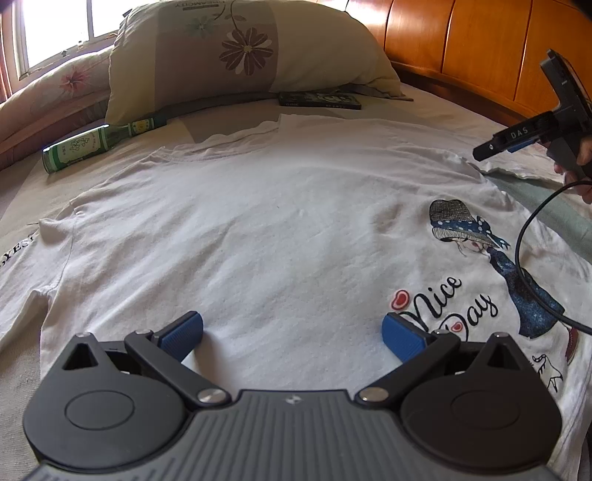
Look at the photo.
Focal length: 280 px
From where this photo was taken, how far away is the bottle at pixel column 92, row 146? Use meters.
0.351 meters.
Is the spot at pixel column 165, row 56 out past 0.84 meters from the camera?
No.
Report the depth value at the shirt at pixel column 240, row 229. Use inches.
8.1 inches.
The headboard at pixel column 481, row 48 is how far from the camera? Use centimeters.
48.3 centimeters.
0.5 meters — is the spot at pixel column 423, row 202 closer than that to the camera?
Yes.
